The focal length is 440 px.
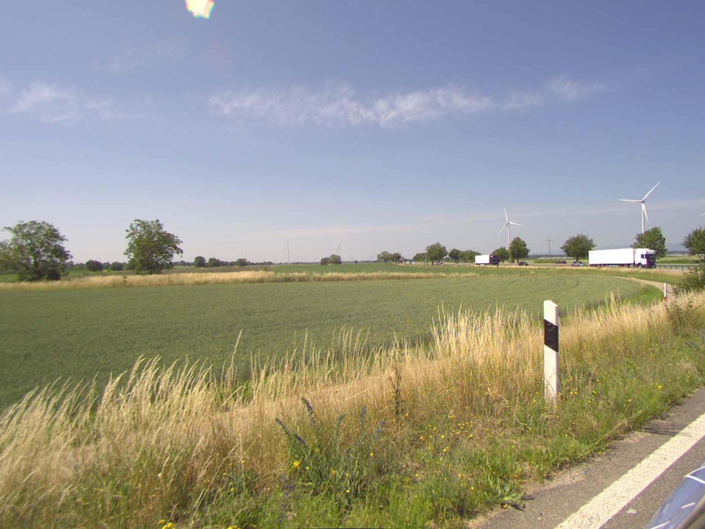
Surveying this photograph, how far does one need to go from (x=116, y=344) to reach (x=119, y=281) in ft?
139

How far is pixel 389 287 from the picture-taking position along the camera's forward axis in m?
44.9

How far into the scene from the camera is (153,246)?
255 feet

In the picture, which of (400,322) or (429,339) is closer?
(429,339)

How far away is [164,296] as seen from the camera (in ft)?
122

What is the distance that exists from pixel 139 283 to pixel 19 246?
34724mm

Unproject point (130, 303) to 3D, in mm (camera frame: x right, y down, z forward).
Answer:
(-16682, 2835, 32721)

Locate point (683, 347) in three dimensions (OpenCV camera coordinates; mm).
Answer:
(6238, 1494, 8316)

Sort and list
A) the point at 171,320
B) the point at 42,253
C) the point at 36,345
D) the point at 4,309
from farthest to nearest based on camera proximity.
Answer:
the point at 42,253 → the point at 4,309 → the point at 171,320 → the point at 36,345

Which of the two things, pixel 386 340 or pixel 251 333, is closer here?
pixel 386 340

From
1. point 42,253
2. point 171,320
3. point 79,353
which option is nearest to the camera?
point 79,353

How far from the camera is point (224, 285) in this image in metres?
49.9

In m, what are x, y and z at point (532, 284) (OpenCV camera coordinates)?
(18.42, 2.00, 44.88)

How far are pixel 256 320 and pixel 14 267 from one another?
71616mm

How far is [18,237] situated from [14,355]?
254 feet

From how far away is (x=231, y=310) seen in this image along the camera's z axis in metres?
28.1

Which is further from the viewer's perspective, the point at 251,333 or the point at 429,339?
the point at 251,333

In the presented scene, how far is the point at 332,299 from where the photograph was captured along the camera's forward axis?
34.0 meters

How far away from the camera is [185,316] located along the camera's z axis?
2561 cm

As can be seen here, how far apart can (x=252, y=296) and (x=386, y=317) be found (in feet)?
52.8

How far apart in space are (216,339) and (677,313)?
16.1 meters

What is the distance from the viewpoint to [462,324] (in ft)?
69.0

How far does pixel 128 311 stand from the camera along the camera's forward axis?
28.8 m
